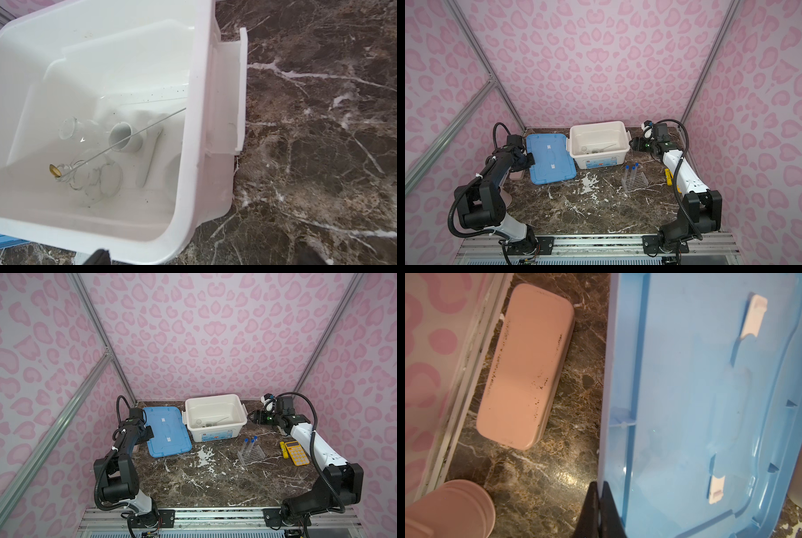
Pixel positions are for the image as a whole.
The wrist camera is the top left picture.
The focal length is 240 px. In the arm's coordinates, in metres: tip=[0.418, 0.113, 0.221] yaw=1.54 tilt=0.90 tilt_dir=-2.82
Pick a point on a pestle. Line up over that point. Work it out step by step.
Pestle: at (149, 156)
Where the gripper would land: (272, 235)
Gap right in the image ≈ -0.171 m
Gap up in the image ≈ 0.104 m
Image right, in the arm's axes = (cos(yaw), sin(yaw)) = (cos(1.54), sin(1.54)) = (0.031, 1.000)
Image up, in the arm's axes = (-sin(yaw), cos(yaw)) = (-1.000, 0.031)
Move = gap right * image right + gap up * image up = -0.171 * (0.031, 1.000) + 0.104 * (-1.000, 0.031) = (-0.109, -0.168) m
Target = tip + move = (0.418, 0.113) + (-0.109, -0.168) = (0.309, -0.055) m
Distance to move = sqrt((-0.109)^2 + (-0.168)^2) = 0.200 m
Already lined up (within 0.02 m)? 0.200 >= 0.02, so no
